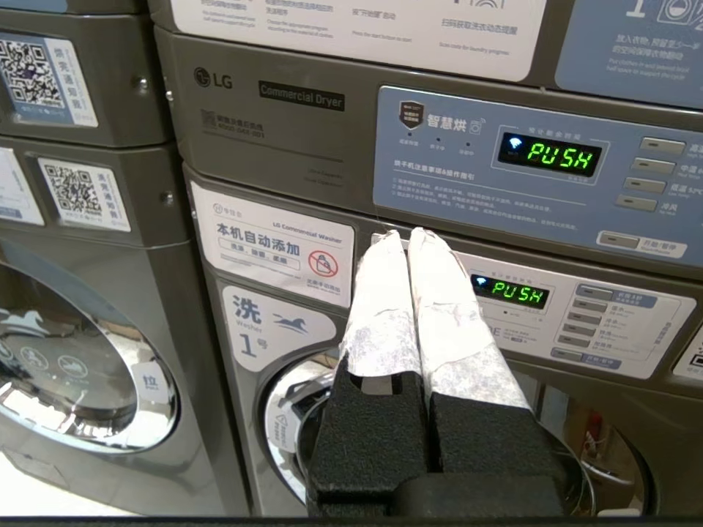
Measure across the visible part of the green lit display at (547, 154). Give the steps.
Physical size: about 7.1 cm
Opposite edges: (499, 147), (598, 163)
Apparent size = sqrt((598 - 499)^2 + (163 - 147)^2) = 100 px
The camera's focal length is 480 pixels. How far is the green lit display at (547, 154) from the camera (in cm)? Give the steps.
Depth = focal length * physical size / apparent size = 480 * 7.1 / 100 = 34.1 cm
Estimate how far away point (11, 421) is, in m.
1.00
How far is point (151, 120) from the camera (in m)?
0.51
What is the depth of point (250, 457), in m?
0.83
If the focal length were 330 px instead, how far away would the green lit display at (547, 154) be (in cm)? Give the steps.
Depth = focal length * physical size / apparent size = 330 * 7.1 / 100 = 23.4 cm
